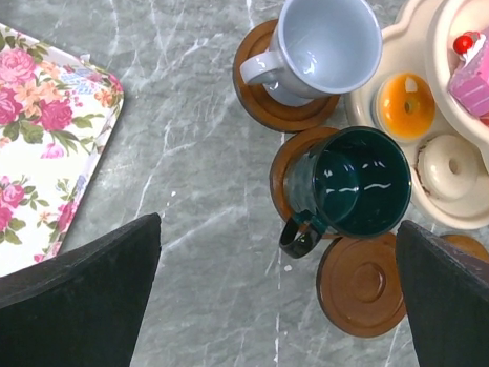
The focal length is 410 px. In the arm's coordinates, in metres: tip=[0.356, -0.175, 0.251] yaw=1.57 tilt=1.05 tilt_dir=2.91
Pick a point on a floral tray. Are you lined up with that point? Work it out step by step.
Floral tray: pixel (46, 106)
Where the gripper would land if it went straight down: (190, 227)
Gap right in the picture ≈ -0.120 m
Gap up in the picture ≈ 0.096 m
Picture right, in the arm's axes = (cos(yaw), sin(yaw)) = (cos(1.57), sin(1.57)) = (0.001, 1.000)
Picture up, in the arm's axes = (-sin(yaw), cos(yaw)) = (-1.000, 0.001)
Move = gap right * picture right + gap up * picture up = -0.120 * (0.001, 1.000) + 0.096 * (-1.000, 0.001) = (-0.096, -0.120) m
Target = tip + move = (0.356, -0.175) + (-0.096, -0.120) = (0.260, -0.295) m
Length of the move = sqrt((-0.096)^2 + (-0.120)^2) = 0.154 m
Lined up (within 0.02 m)? 0.154 >= 0.02, so no
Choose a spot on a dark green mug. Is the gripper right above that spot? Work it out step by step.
Dark green mug: pixel (349, 185)
Where the gripper would land if it went straight down: (190, 227)
Gap right in the picture ≈ 0.147 m
Gap up in the picture ≈ 0.042 m
Picture right, in the arm's axes = (cos(yaw), sin(yaw)) = (cos(1.57), sin(1.57)) = (0.001, 1.000)
Picture up, in the arm's axes = (-sin(yaw), cos(yaw)) = (-1.000, 0.001)
Move = gap right * picture right + gap up * picture up = 0.147 * (0.001, 1.000) + 0.042 * (-1.000, 0.001) = (-0.042, 0.147) m
Target = tip + move = (0.356, -0.175) + (-0.042, 0.147) = (0.314, -0.028) m
Length of the move = sqrt((-0.042)^2 + 0.147^2) = 0.153 m
Lined up (within 0.02 m)? 0.153 >= 0.02, so no
